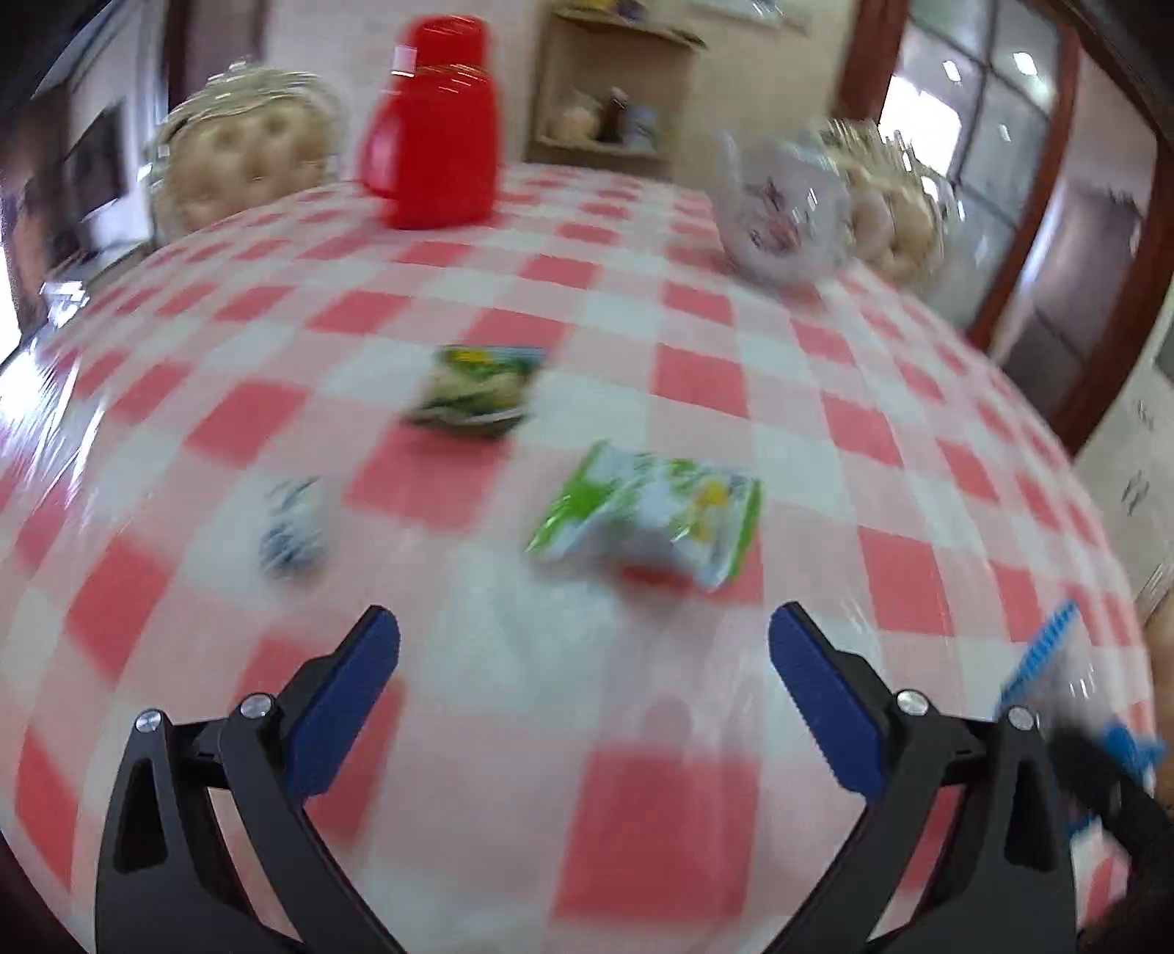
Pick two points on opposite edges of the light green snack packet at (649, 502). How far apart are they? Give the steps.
Real size ≈ 3.8 cm
Opposite edges: (636, 565), (659, 455)
Size in pixels = √((659 − 636)² + (565 − 455)²) = 112 px
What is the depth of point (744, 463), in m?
0.202
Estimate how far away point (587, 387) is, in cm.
22.2
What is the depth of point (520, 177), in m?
0.581
